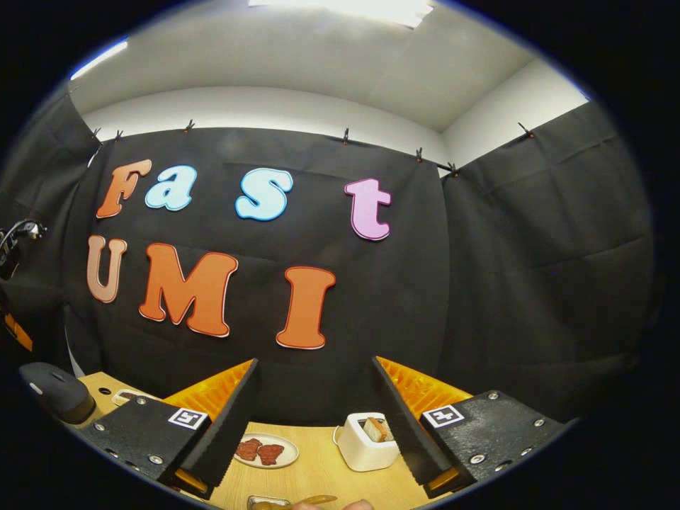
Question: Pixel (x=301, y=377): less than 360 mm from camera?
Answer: no

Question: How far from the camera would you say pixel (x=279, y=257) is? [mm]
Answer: 744 mm

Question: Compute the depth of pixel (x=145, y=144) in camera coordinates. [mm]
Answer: 619 mm

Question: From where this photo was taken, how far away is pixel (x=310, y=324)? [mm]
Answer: 715 mm

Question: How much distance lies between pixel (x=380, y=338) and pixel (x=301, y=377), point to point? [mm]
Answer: 318 mm

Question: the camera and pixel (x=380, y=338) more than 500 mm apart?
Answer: yes

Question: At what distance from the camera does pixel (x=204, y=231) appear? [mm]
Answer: 672 mm

